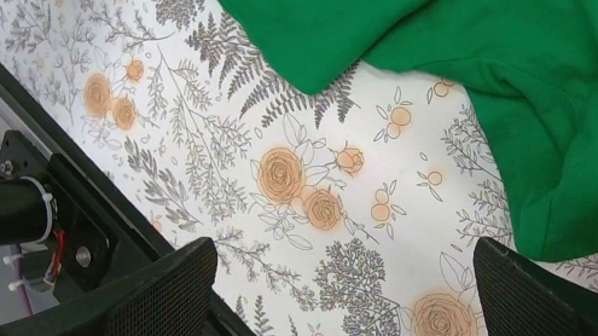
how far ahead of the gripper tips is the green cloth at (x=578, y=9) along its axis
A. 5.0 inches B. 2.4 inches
A. 5.0 inches
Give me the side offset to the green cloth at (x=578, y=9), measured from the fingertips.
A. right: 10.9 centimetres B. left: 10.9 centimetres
A. right: 10.9 centimetres
